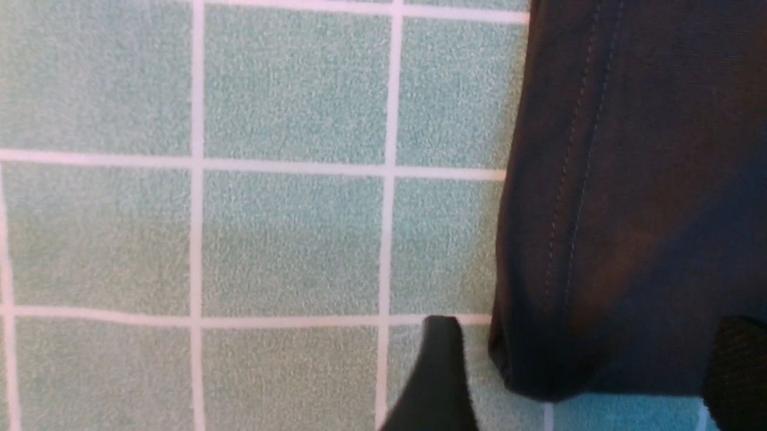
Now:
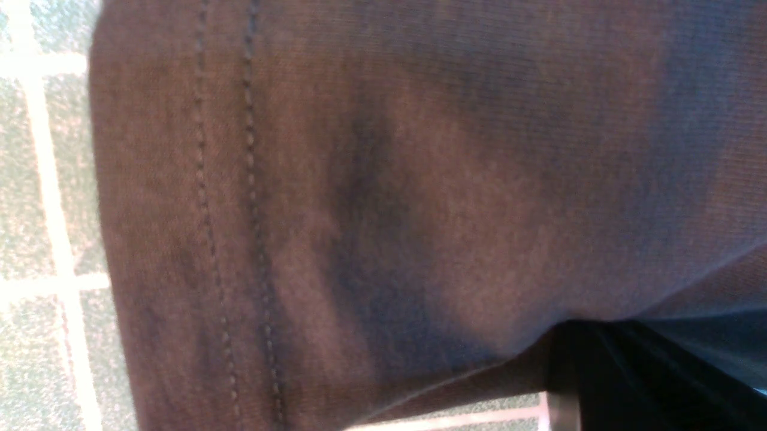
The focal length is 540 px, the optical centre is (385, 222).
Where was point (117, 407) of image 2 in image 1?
out of view
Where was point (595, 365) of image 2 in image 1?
on the gripper
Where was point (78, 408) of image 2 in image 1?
out of view
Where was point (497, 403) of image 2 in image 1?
out of view
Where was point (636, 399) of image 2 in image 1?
on the gripper
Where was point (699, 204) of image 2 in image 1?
out of view
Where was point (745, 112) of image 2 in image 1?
out of view
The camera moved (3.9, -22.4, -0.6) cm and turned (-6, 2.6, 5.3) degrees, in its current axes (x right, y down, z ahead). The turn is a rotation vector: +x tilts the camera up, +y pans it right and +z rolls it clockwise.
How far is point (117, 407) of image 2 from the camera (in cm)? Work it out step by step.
In image 1: out of view, so can't triangulate
Depth by eye ~ 9.6 cm
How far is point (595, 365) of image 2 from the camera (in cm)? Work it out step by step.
In image 1: it moves with the camera, so can't triangulate
Depth by eye ~ 9.5 cm
